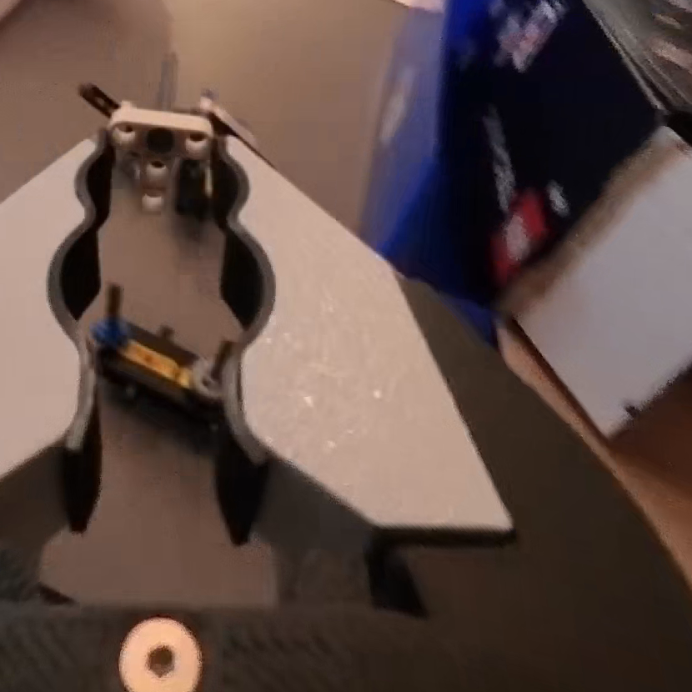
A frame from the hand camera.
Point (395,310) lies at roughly 0.094 m from the camera.
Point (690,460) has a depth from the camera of 0.255 m.
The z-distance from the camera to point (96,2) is 0.358 m.
